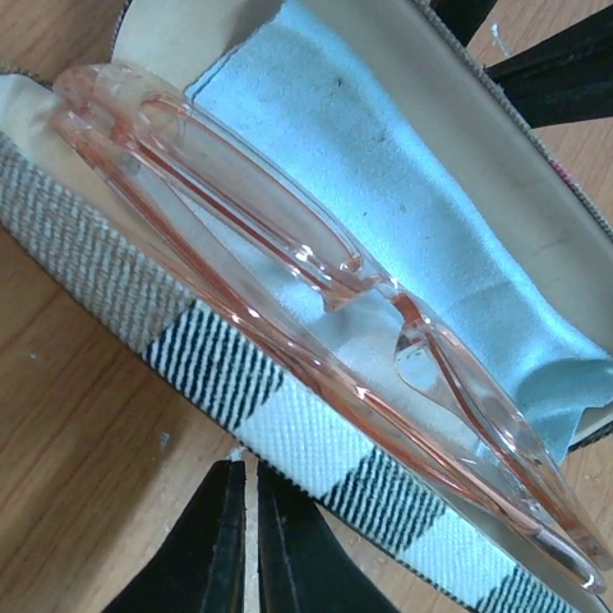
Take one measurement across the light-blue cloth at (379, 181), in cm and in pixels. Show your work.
Real span ≈ 12.5 cm
Opposite edges: (243, 45), (604, 404)
Span in the image = √((604 - 243)² + (404 - 45)²) = 509 px
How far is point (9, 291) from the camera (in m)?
0.106
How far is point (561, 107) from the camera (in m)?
0.108
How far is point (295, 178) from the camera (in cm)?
11.3
